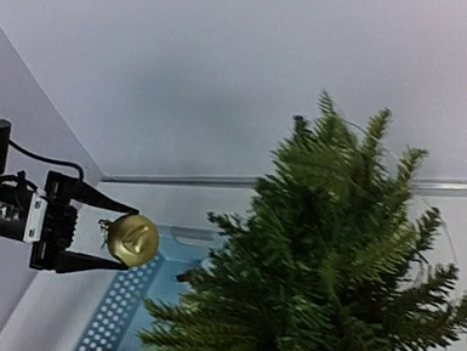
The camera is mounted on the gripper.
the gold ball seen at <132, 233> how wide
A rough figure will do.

around 55 millimetres

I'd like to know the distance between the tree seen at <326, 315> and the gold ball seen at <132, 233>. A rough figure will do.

around 249 millimetres

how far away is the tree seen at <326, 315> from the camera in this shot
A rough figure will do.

around 231 millimetres

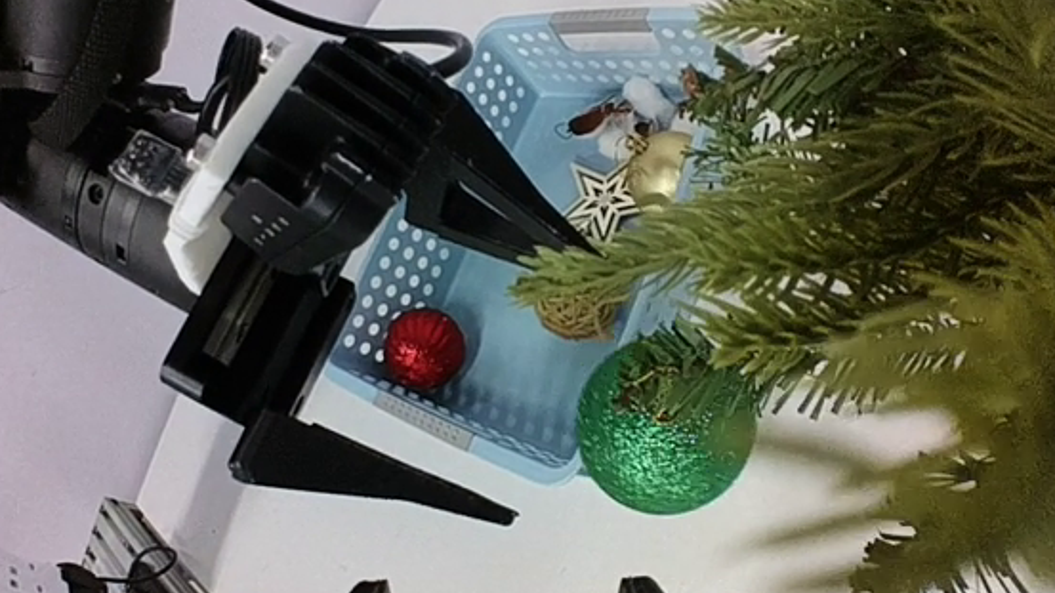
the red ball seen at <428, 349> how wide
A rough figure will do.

around 54 millimetres

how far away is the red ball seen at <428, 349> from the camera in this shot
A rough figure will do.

around 431 millimetres

